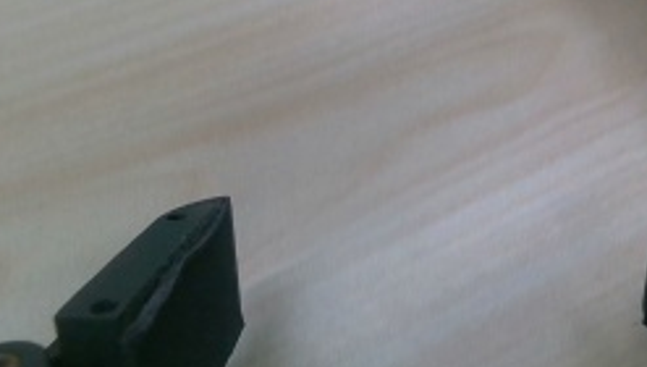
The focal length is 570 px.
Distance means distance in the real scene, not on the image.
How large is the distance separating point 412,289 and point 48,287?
7.6cm

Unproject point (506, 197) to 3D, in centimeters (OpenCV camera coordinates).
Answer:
(4.1, 0.3, 12.3)

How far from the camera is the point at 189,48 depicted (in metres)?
0.151

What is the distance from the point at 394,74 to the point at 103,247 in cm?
7.8

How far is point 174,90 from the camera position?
14.5cm

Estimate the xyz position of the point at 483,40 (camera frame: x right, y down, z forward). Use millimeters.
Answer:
(41, -37, 144)

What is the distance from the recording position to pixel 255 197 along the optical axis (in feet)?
0.425

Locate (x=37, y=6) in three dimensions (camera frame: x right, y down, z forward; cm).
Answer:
(-7.6, -4.7, 16.2)

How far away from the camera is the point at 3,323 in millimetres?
122

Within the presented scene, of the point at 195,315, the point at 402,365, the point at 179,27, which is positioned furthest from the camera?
the point at 179,27

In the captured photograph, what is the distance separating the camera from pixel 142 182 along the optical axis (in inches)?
5.28

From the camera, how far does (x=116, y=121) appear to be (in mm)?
142

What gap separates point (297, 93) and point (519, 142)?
5.5 centimetres

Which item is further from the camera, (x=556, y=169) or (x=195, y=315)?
(x=556, y=169)

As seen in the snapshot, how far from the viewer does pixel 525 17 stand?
0.479 ft

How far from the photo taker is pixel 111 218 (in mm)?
130

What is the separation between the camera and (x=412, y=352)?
0.110m

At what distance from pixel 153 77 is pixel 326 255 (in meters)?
0.065

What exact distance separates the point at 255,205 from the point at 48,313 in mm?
47

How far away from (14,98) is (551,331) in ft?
0.448

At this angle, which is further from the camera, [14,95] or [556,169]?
[14,95]

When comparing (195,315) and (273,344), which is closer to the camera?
(195,315)

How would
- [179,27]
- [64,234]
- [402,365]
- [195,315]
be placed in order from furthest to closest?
[179,27] > [64,234] > [402,365] > [195,315]
